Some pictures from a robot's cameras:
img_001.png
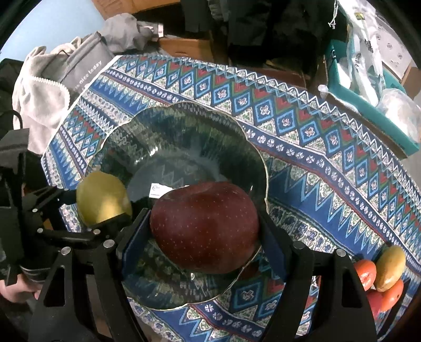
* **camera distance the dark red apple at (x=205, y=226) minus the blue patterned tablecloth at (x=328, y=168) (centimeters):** -7.0
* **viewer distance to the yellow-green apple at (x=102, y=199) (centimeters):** 14.8
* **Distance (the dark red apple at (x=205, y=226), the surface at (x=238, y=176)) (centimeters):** 9.4
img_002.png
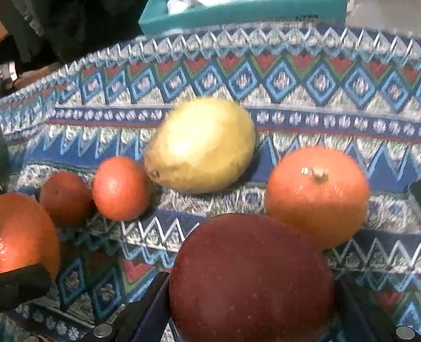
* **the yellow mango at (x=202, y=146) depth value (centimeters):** 15.8
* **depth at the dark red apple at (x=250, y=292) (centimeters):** 8.0
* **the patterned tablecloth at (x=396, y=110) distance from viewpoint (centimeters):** 19.3
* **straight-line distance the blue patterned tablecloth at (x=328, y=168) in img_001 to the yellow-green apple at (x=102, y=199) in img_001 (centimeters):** 25.8
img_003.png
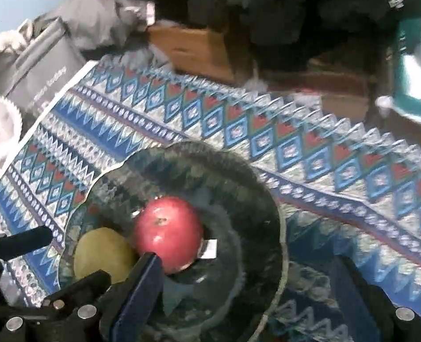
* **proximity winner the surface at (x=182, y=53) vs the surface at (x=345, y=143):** surface at (x=345, y=143)
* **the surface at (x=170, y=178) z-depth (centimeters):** 33.2
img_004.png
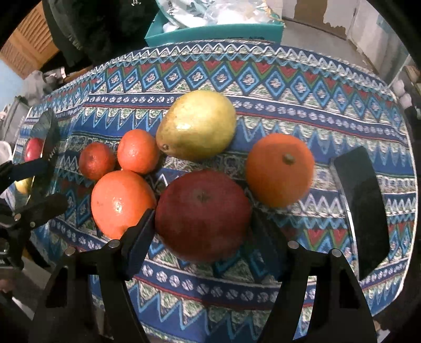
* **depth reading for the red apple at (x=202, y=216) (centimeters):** 9.0
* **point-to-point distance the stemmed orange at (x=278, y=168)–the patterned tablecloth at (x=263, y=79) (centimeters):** 14.3
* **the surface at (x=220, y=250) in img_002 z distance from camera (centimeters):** 9.5
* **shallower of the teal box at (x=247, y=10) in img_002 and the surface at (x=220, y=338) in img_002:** surface at (x=220, y=338) in img_002
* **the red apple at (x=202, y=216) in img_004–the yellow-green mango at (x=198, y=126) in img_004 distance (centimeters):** 6.7
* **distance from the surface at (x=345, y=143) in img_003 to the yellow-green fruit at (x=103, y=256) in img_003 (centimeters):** 28.1
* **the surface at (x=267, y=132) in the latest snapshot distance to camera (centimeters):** 17.1
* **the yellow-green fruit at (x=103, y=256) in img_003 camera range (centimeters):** 24.4
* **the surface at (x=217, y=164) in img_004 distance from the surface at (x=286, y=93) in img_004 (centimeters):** 13.1
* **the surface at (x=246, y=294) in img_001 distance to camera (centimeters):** 12.9
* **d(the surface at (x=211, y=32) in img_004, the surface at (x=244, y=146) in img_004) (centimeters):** 31.7
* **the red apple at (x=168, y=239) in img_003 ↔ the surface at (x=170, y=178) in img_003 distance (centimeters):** 11.1
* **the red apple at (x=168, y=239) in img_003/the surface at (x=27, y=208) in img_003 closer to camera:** red apple at (x=168, y=239) in img_003
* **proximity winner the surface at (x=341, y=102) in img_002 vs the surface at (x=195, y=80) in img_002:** surface at (x=341, y=102) in img_002
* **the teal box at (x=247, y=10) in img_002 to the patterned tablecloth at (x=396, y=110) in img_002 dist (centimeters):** 29.3
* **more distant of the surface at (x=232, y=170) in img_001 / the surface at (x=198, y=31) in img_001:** surface at (x=198, y=31) in img_001
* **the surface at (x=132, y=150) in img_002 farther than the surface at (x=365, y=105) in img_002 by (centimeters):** 3.9
